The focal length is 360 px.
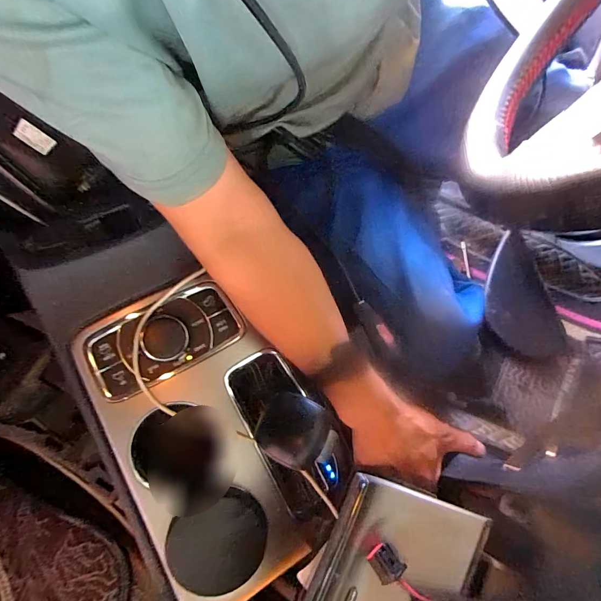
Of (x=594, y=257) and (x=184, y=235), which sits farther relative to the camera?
(x=594, y=257)

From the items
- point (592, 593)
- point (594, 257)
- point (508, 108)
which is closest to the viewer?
point (592, 593)

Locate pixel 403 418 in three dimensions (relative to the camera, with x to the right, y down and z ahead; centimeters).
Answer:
(10.1, 11.7, 34.1)

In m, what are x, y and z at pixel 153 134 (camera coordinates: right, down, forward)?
(-0.093, -0.105, 0.235)

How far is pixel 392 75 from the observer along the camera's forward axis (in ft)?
1.429

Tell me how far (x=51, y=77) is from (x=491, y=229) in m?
0.883

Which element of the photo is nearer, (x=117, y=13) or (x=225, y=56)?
(x=117, y=13)

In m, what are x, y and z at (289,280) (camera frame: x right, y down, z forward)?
(-0.009, -0.017, 0.322)

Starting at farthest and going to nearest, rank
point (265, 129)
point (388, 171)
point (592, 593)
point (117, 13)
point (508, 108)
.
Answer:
point (388, 171), point (265, 129), point (508, 108), point (592, 593), point (117, 13)

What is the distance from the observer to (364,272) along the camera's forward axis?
39.4cm

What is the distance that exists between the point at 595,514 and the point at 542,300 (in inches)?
25.74

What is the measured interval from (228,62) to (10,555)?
21.97 inches

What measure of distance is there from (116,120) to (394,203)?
306 millimetres

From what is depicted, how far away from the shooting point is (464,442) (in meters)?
0.370

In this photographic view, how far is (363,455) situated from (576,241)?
2.545 feet

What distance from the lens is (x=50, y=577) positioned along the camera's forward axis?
0.374 meters

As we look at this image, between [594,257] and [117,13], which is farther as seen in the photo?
[594,257]

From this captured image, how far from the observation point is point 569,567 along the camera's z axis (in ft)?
0.856

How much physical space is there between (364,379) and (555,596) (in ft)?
0.728

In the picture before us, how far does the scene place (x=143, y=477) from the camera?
1.120 ft

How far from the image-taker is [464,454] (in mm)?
366

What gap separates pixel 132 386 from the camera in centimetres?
34.3

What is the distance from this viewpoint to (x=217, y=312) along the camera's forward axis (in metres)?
0.378
